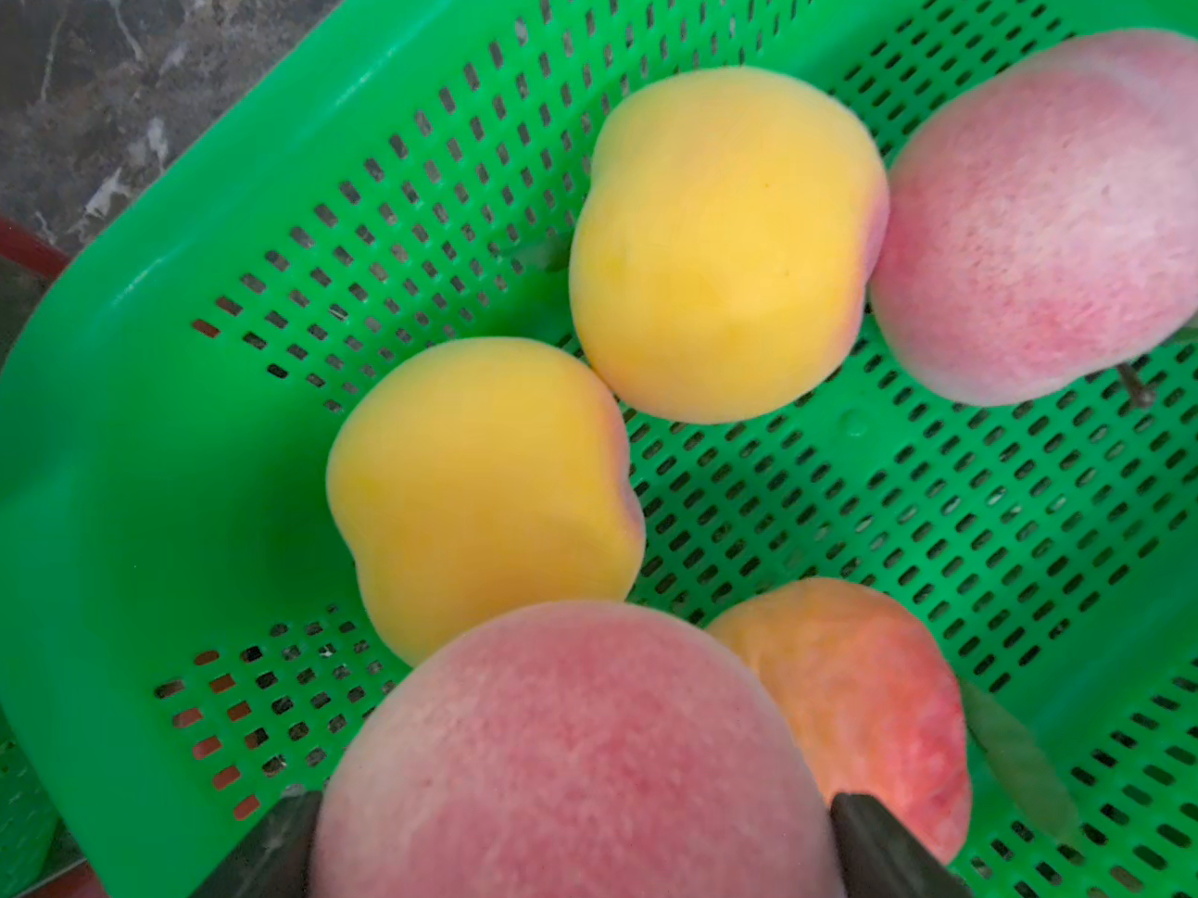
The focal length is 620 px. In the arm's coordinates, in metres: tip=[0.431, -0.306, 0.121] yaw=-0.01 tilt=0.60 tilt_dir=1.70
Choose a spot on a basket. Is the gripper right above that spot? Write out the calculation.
Basket: at (1190, 575)
Going straight down, the gripper lands at: (576, 820)
Gap right in the picture ≈ 0.175 m
Gap up in the picture ≈ 0.031 m
Picture right, in the arm's axes = (cos(yaw), sin(yaw)) = (cos(-0.01), sin(-0.01)) = (1.000, -0.010)
Picture up, in the arm's axes = (-sin(yaw), cos(yaw)) = (0.010, 1.000)
Move = gap right × picture right + gap up × picture up = 0.175 × (1.000, -0.010) + 0.031 × (0.010, 1.000) = (0.175, 0.029) m
New position = tip + move = (0.431, -0.306) + (0.175, 0.029) = (0.606, -0.277) m
Distance to move = √(0.175² + 0.029²) = 0.177 m
Lined up (within 0.02 m)? 0.177 ≥ 0.02, so no
